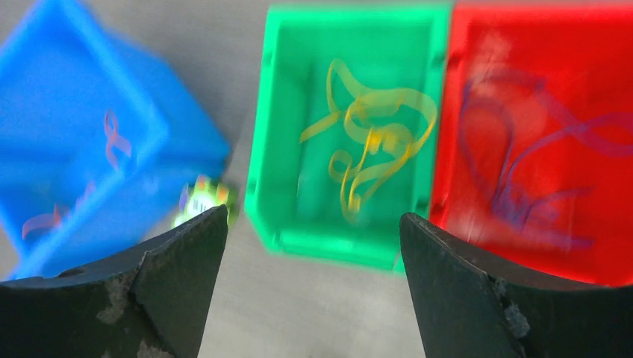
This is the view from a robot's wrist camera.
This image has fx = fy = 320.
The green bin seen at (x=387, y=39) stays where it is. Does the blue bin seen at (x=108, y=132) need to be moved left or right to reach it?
right

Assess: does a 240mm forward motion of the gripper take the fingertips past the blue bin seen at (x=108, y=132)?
yep

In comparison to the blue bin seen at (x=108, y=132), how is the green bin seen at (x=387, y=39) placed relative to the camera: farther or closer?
closer

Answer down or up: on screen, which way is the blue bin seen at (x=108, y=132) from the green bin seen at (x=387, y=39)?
down

